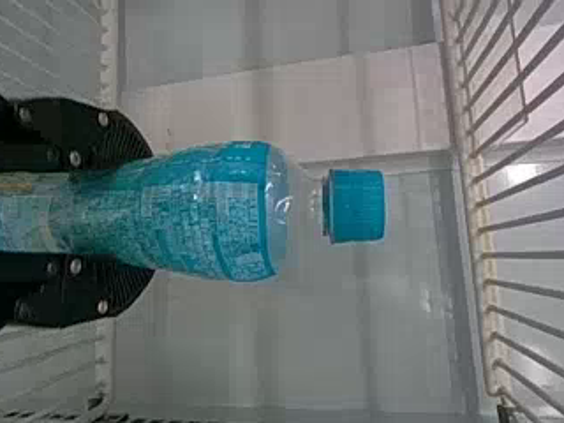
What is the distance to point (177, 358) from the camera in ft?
1.002

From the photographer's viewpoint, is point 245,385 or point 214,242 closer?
point 214,242

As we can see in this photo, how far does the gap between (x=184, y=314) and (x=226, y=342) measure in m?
0.041

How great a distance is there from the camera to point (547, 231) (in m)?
0.276

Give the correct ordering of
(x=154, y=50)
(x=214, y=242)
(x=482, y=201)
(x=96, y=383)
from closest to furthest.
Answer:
(x=214, y=242) < (x=482, y=201) < (x=96, y=383) < (x=154, y=50)

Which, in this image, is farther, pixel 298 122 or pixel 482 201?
pixel 298 122

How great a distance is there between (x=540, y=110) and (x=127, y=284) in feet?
0.920

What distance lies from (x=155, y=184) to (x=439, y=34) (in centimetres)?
26.8

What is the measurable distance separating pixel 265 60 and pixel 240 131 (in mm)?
65

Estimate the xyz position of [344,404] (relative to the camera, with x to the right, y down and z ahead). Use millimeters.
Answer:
(46, 143, 284)

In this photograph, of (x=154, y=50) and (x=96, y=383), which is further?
(x=154, y=50)

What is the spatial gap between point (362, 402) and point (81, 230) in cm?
23.6

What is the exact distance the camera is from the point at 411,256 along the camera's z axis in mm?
287

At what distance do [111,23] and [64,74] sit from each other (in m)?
0.062

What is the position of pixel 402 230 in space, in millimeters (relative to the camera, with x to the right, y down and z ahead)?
(90, 14, 289)

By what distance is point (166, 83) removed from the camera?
1.086 ft

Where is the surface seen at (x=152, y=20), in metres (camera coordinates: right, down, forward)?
(-0.118, -0.174, 0.342)

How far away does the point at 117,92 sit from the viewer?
327 millimetres

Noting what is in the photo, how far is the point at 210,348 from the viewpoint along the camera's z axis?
0.304m

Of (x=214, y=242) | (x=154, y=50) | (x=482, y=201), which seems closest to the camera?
(x=214, y=242)

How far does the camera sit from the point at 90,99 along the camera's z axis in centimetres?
31.7

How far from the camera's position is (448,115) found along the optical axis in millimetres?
282

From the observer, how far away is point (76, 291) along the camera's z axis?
0.128 meters
